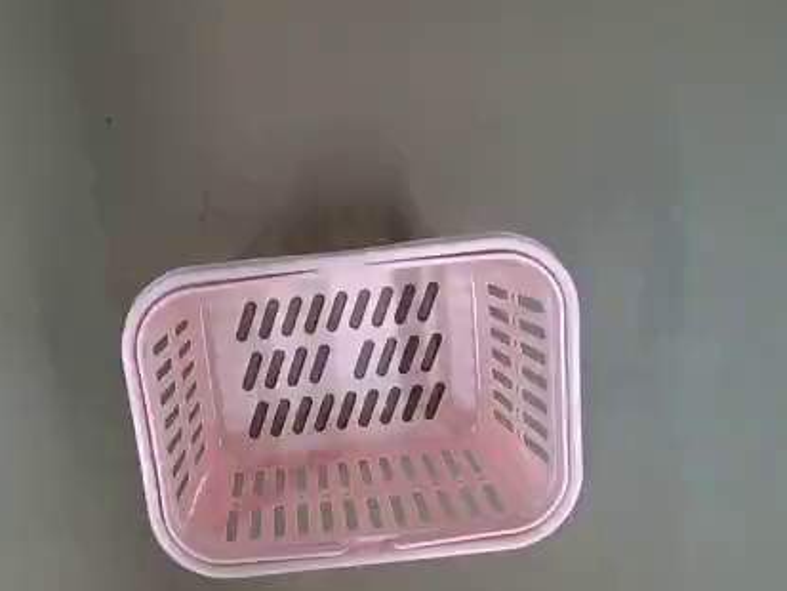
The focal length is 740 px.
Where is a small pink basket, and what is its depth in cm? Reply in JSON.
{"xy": [361, 407], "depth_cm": 61.2}
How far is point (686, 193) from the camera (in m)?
0.568
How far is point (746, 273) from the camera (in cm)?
58.1
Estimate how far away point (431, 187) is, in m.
0.570
